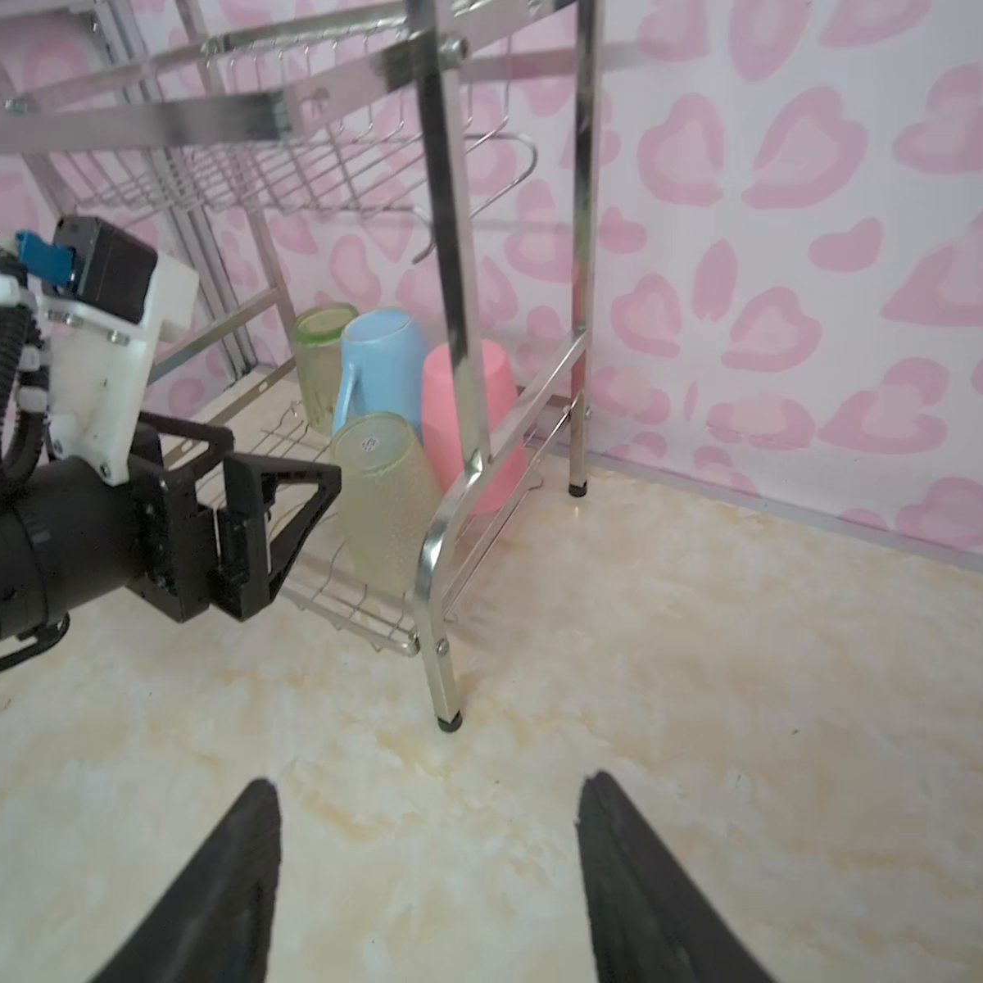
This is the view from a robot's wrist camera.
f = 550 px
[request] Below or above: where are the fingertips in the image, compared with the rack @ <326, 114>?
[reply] below
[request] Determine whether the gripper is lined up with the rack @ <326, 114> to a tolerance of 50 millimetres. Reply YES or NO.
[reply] NO
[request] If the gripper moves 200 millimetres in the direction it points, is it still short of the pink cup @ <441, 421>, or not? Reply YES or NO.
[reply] YES
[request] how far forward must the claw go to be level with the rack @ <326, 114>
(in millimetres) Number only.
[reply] 132
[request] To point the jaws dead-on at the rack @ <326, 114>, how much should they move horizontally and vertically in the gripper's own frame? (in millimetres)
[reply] 26 to the left, 109 up
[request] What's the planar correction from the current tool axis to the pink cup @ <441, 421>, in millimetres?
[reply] 16 to the right, 39 down
